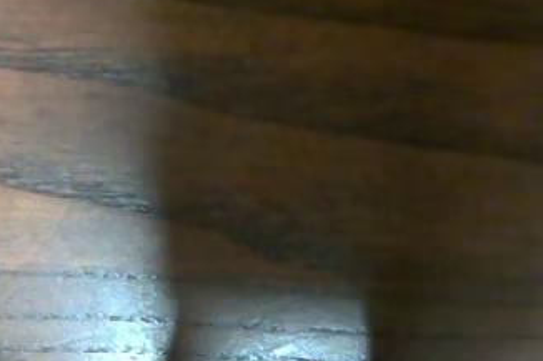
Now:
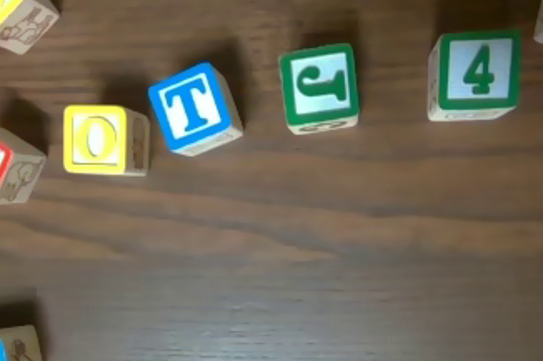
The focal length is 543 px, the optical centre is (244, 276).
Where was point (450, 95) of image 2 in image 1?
out of view
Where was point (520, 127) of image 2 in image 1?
out of view
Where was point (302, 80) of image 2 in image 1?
out of view
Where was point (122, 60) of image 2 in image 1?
out of view
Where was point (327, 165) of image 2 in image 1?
out of view
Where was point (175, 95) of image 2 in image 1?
out of view
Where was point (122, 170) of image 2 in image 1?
out of view
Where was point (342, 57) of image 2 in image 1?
out of view
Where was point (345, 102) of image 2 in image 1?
out of view
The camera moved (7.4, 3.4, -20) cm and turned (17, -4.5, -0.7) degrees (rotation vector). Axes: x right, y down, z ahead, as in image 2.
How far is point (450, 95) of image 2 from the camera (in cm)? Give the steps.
In image 1: out of view, so can't triangulate
Depth by eye ≈ 21.4 cm
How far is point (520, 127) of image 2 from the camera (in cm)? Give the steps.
In image 1: out of view, so can't triangulate
Depth by eye ≈ 23.8 cm
